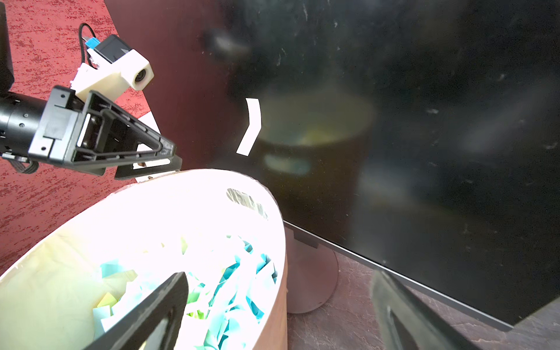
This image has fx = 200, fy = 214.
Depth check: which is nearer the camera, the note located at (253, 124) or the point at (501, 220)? point at (501, 220)
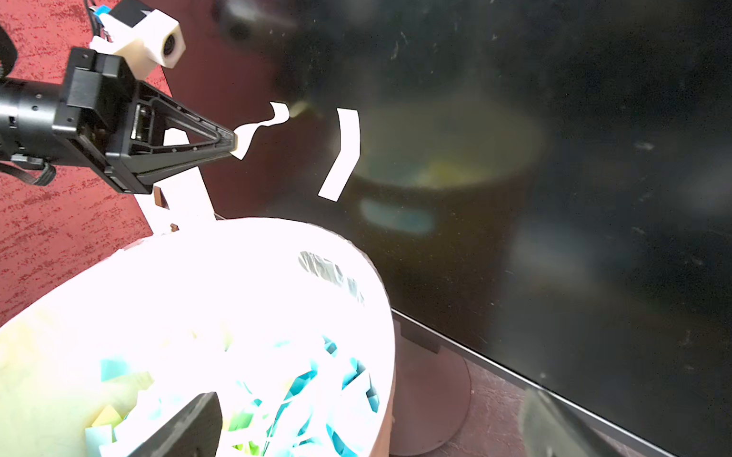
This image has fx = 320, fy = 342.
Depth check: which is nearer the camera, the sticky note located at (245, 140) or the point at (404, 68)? point at (404, 68)
